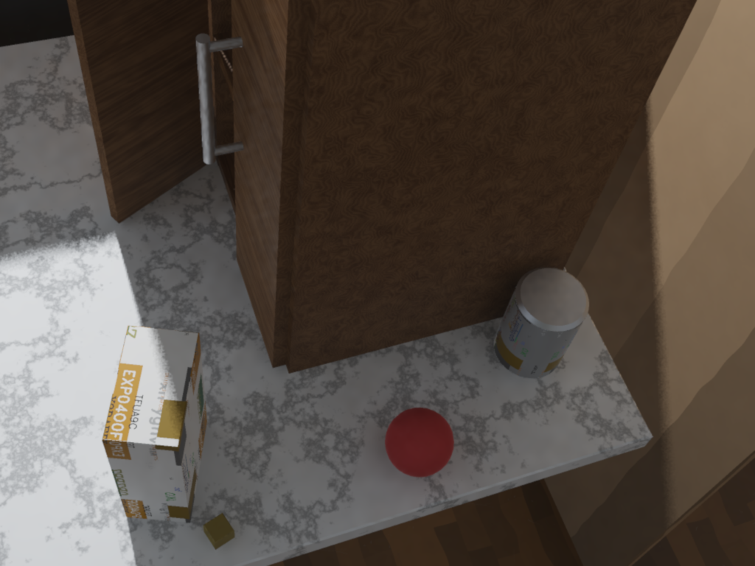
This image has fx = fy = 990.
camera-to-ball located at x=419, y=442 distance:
0.921 meters
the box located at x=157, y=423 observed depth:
0.776 meters
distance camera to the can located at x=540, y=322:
0.951 meters
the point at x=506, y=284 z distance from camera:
1.015 meters
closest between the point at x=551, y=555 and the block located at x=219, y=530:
The block located at x=219, y=530
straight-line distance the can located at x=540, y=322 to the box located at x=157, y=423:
0.381 meters
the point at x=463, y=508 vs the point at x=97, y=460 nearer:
The point at x=97, y=460
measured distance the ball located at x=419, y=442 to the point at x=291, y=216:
0.262 meters
